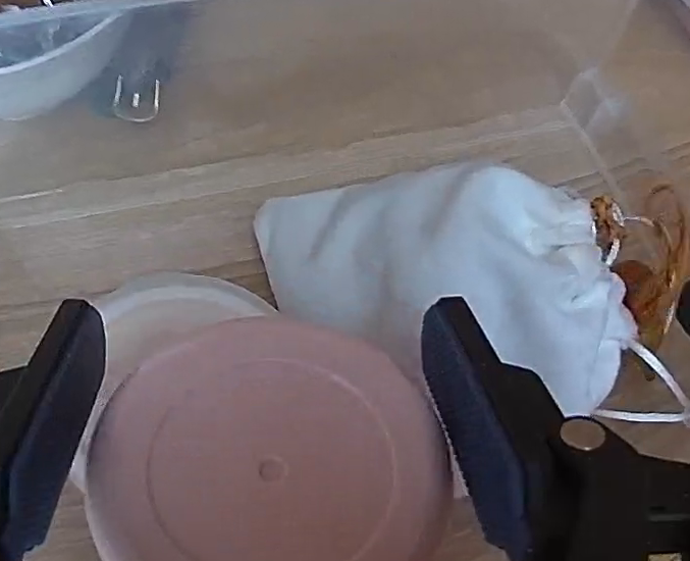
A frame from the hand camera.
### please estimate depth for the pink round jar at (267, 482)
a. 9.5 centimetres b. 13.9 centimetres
a. 9.5 centimetres

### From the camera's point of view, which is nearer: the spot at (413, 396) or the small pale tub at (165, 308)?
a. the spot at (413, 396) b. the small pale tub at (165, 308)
a. the spot at (413, 396)

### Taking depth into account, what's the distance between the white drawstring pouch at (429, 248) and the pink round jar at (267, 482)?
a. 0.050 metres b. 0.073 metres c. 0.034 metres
b. 0.073 metres

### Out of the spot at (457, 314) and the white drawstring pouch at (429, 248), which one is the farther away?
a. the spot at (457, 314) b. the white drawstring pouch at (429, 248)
b. the white drawstring pouch at (429, 248)

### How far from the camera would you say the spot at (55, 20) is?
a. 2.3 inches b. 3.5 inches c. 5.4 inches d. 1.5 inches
c. 5.4 inches

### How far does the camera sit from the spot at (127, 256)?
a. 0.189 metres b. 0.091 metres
a. 0.189 metres

